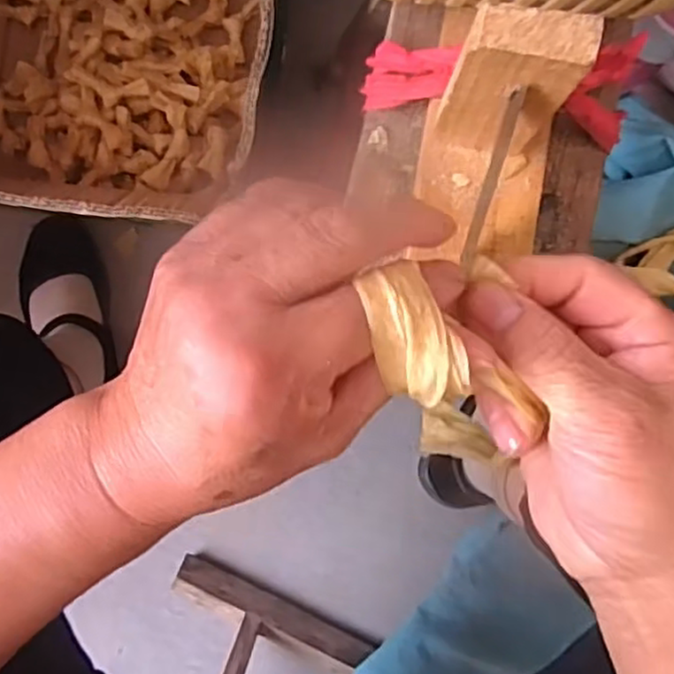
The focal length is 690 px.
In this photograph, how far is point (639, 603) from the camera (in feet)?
0.800

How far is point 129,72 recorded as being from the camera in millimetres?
601

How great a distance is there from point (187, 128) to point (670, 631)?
531 millimetres

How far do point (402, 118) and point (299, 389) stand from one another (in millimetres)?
228

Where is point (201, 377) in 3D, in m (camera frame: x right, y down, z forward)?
(-0.037, 0.010, 0.184)

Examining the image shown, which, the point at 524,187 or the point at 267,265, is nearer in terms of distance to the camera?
the point at 267,265

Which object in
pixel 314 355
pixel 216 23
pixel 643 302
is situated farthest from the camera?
pixel 216 23

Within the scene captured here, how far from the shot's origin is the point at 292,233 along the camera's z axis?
19.7 centimetres

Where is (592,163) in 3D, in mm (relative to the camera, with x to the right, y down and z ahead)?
(131, -92, 372)

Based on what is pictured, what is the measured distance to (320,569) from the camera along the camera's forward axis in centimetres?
72.0

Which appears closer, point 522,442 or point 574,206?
point 522,442

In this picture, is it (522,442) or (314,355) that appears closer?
(314,355)

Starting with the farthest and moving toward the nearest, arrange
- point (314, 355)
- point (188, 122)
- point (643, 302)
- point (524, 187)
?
1. point (188, 122)
2. point (524, 187)
3. point (643, 302)
4. point (314, 355)

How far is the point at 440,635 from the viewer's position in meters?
0.619

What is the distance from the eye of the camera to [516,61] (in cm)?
25.1

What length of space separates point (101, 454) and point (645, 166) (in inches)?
24.59

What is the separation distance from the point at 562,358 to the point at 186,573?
0.556 meters

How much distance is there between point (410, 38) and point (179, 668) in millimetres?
636

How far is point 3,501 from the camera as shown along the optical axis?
0.719 ft

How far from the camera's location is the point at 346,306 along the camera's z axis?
0.196 metres

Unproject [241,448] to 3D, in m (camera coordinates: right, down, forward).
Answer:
(-0.027, 0.030, 0.191)

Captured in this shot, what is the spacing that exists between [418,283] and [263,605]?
569mm

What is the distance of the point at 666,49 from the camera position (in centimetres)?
56.4
